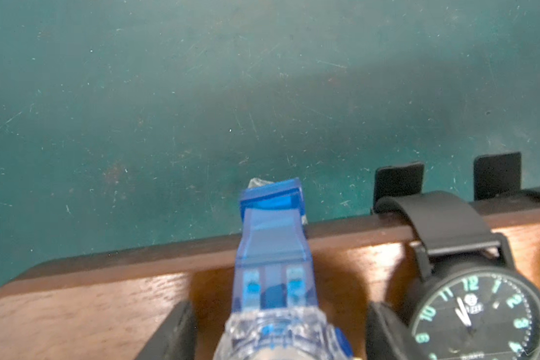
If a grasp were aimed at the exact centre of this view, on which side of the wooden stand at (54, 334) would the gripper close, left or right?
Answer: right
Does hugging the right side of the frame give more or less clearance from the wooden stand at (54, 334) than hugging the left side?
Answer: more
